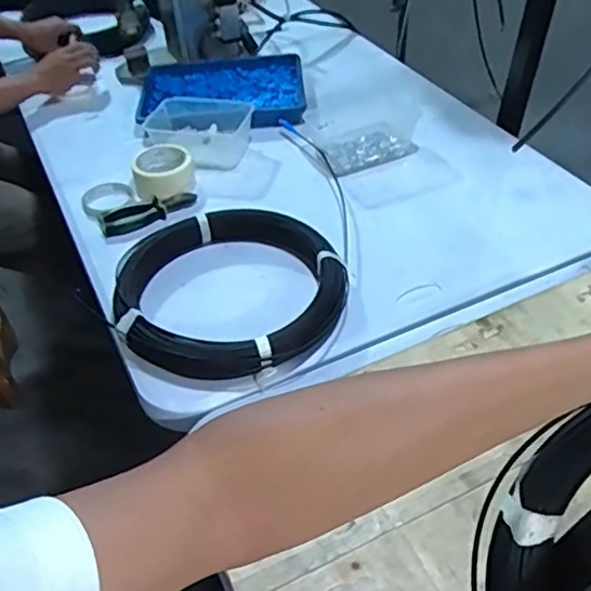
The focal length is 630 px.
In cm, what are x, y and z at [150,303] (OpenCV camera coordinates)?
(-20.4, 1.2, 89.1)

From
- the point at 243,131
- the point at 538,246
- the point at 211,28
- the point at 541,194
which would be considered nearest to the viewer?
the point at 538,246

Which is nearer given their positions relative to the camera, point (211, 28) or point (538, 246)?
point (538, 246)

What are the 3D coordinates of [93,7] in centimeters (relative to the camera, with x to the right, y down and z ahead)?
(-55.0, -78.3, 177.2)

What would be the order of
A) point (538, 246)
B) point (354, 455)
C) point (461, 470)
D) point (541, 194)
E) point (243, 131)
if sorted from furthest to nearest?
point (243, 131)
point (541, 194)
point (538, 246)
point (461, 470)
point (354, 455)

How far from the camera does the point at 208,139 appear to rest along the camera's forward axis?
45.82 inches

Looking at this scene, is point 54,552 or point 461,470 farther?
point 461,470

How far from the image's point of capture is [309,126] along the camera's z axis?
45.40 inches

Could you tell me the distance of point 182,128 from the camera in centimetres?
120.1

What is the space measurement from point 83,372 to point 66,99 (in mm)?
851

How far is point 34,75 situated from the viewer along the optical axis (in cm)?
135.4

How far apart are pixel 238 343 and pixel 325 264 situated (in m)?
0.18

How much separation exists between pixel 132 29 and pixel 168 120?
0.34 m

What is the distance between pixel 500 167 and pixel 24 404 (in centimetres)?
149.0

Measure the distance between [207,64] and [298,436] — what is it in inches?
49.22

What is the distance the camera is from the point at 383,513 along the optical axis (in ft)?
1.97

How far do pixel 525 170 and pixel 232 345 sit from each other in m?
0.61

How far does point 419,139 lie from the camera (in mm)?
1129

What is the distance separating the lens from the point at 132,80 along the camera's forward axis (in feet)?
4.74

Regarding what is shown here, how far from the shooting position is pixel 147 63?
1426 millimetres

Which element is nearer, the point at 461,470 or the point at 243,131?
the point at 461,470

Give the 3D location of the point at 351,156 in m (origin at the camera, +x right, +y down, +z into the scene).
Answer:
(0.095, -0.237, 1.104)

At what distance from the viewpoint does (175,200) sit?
1043mm
